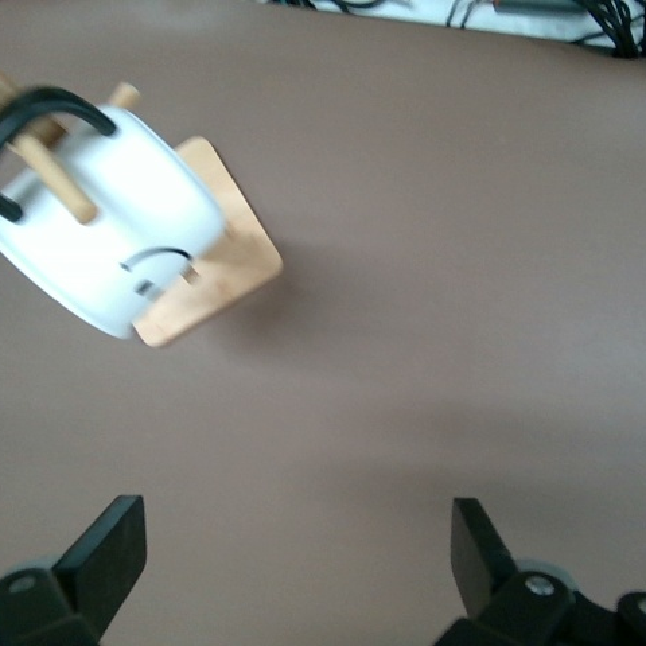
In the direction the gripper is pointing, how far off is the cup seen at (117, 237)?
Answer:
0.087m
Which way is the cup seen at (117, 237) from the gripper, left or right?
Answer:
Left
